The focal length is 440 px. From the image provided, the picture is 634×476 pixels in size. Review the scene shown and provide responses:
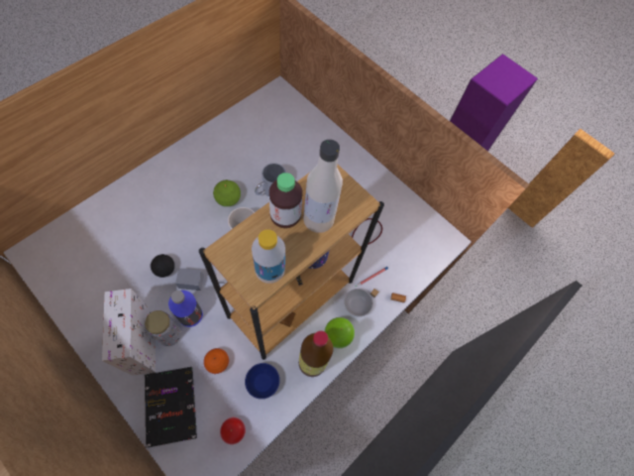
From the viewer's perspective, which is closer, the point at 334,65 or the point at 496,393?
the point at 334,65

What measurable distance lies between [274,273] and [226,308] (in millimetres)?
433

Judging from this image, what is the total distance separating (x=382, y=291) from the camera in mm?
1306

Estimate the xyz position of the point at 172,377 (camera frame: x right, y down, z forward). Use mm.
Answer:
(-372, 360, 1148)

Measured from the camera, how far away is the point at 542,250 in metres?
2.322

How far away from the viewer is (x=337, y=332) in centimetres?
116.8

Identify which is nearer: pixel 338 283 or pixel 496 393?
pixel 338 283

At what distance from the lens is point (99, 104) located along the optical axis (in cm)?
115.8

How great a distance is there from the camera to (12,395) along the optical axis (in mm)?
711

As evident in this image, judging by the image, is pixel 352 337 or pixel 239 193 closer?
pixel 352 337

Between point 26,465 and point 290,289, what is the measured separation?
1.915ft

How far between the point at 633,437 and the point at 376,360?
1.166 meters

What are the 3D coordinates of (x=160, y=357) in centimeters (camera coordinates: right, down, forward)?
(-41.5, 31.8, 118.3)

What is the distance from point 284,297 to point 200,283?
336 millimetres

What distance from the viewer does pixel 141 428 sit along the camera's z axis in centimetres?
110.7

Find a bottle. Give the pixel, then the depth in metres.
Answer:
(185,308), 1.108 metres

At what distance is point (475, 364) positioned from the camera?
137.8 cm

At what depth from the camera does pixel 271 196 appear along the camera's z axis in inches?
30.90
